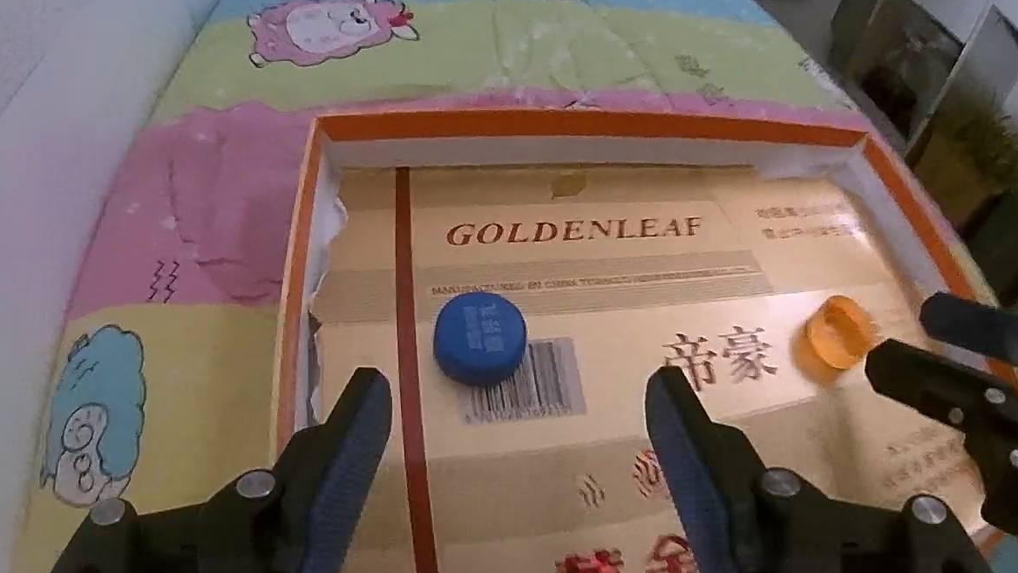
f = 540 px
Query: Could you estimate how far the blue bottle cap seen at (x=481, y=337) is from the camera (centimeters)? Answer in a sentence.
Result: In camera coordinates, the blue bottle cap seen at (x=481, y=337) has a depth of 16.5 centimeters.
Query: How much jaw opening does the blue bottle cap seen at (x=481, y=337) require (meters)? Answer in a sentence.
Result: The real-world width of the blue bottle cap seen at (x=481, y=337) is close to 0.030 meters.
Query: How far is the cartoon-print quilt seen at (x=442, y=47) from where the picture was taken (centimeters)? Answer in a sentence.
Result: The cartoon-print quilt seen at (x=442, y=47) has a depth from the camera of 31.7 centimeters.
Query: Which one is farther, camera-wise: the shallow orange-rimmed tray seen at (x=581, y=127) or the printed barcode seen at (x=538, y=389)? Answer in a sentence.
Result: Looking at the shallow orange-rimmed tray seen at (x=581, y=127) and the printed barcode seen at (x=538, y=389), the one further back is the shallow orange-rimmed tray.
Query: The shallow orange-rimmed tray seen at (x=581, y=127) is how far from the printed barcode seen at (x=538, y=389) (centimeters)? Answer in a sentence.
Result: Taking depth into account, the printed barcode seen at (x=538, y=389) and the shallow orange-rimmed tray seen at (x=581, y=127) are 12.1 centimeters apart.
